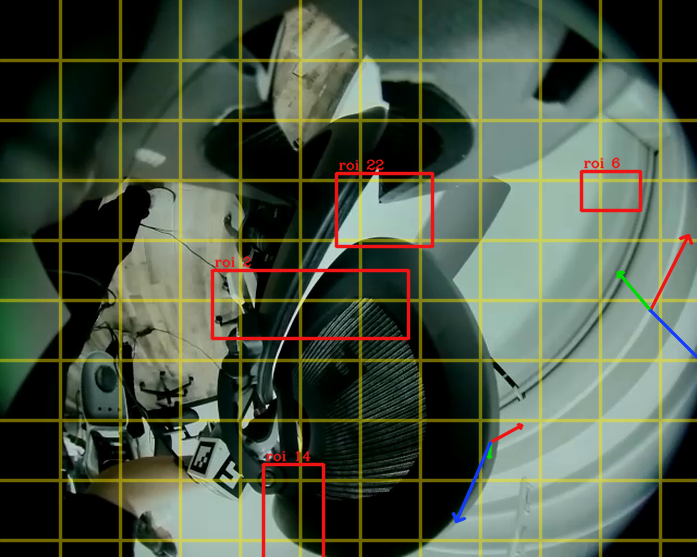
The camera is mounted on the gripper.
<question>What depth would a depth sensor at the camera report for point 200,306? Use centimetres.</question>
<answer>Approx. 101.9 cm.</answer>
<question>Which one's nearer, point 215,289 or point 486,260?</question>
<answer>Point 486,260.</answer>
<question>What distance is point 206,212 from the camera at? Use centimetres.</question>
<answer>Approx. 72.1 cm.</answer>
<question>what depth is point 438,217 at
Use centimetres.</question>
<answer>Approx. 63.2 cm.</answer>
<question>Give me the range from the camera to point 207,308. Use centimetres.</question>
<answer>Approx. 106.5 cm.</answer>
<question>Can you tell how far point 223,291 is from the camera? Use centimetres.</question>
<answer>Approx. 107.6 cm.</answer>
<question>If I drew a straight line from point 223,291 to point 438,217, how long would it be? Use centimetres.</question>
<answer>Approx. 144.0 cm.</answer>
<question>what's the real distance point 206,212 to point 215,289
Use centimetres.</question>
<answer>Approx. 57.3 cm.</answer>
